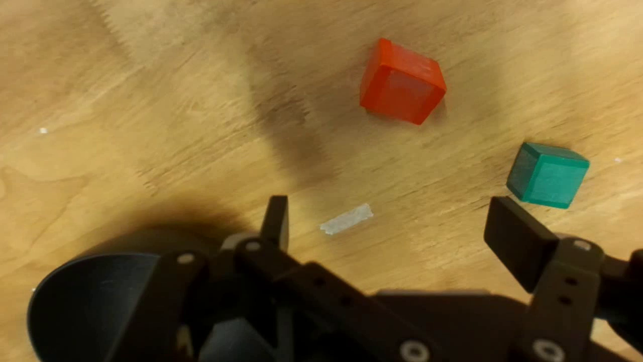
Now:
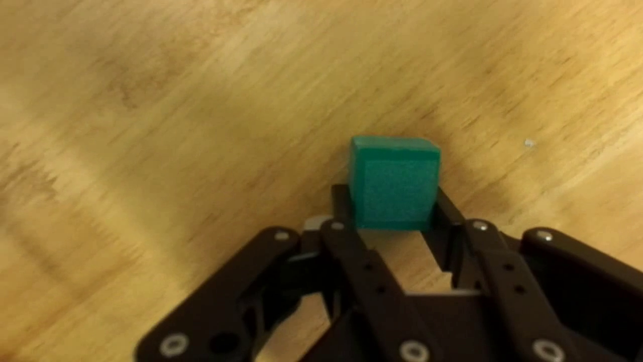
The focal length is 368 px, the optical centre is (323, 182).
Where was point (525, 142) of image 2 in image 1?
[615, 158]
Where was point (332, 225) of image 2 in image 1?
on the gripper
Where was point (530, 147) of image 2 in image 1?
[617, 162]
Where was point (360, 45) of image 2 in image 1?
[532, 71]
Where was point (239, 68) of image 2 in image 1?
[449, 68]
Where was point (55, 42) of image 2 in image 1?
[343, 28]
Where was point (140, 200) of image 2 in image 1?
[354, 138]
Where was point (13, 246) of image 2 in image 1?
[266, 147]
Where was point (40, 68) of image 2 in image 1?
[328, 42]
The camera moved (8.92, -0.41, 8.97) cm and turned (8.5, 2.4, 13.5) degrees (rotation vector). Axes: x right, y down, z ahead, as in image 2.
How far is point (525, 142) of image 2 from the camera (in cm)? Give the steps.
Match in image 1: (615, 158)
Lens distortion: small
Without the rotation = (615, 158) rotated by (-8.5, -2.4, -13.5) degrees = (581, 149)
Shift in x = 581 - 525 = 56 px
Pixels from centre = 581 - 323 = 258 px
Depth = (focal length × move right - pixels from centre × move ahead) / shift = (368 × 8.92 - 258 × 8.97) / 56 = (3282.56 - 2314.26) / 56 = 968.3 / 56 = 17.3 cm
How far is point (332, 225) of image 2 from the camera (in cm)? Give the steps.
Match in image 1: it moves with the camera, so can't triangulate
Estimated depth ≈ 12.7 cm
